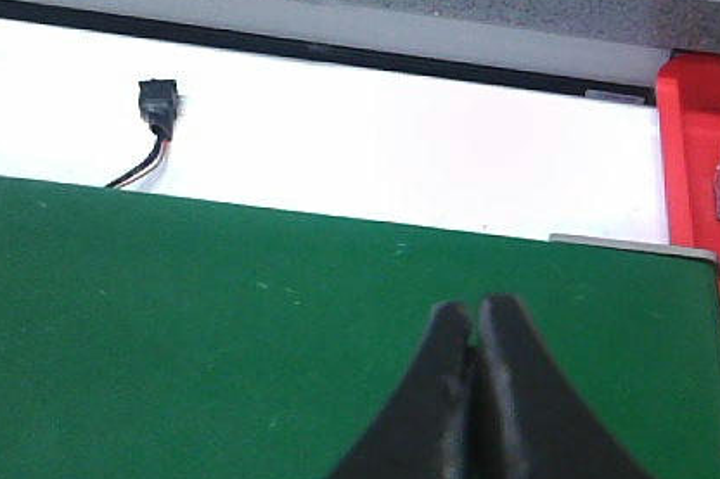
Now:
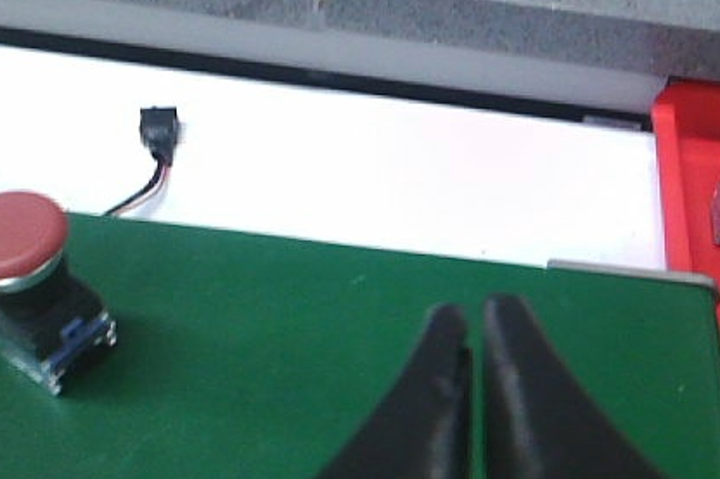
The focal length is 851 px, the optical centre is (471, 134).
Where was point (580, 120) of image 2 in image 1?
[582, 93]
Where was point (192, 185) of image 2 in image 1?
[193, 159]
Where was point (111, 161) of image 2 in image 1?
[108, 135]
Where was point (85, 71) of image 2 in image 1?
[83, 43]
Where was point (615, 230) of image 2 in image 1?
[617, 204]
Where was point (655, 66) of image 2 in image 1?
[658, 38]
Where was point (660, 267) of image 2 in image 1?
[662, 241]
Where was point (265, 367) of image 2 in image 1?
[265, 341]
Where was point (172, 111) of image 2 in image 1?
[171, 84]
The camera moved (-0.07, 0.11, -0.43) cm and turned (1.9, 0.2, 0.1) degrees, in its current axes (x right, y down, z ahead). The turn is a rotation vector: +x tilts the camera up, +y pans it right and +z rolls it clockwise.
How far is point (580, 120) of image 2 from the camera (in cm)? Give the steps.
Match in image 1: (582, 93)
Lens distortion: small
With the camera's turn undone = (582, 93) rotated by (-1.9, -0.2, -0.1) degrees = (579, 121)
Parallax in x = 579 - 580 = -1 px, too small to triangulate
Depth ≈ 56.5 cm
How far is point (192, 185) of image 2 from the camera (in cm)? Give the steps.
Match in image 1: (193, 159)
Lens distortion: small
With the camera's turn undone = (193, 159) rotated by (-1.9, -0.2, -0.1) degrees = (189, 188)
Parallax in x = 189 - 192 = -3 px, too small to triangulate
Depth ≈ 49.0 cm
